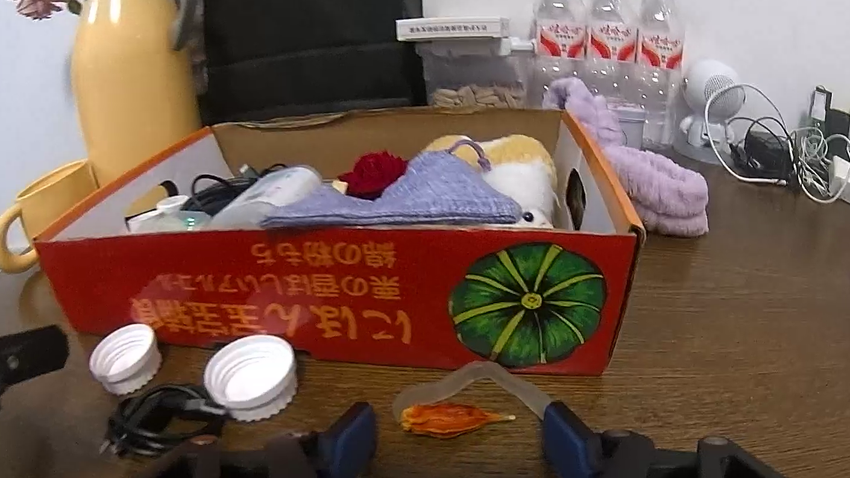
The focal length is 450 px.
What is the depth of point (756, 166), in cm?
45.8
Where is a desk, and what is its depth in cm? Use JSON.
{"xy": [761, 353], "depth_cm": 20.0}
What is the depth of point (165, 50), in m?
0.313
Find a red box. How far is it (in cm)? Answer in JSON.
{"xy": [351, 293], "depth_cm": 17.2}
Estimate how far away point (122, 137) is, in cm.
32.2
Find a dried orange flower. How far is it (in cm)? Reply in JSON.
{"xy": [453, 418], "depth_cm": 16.3}
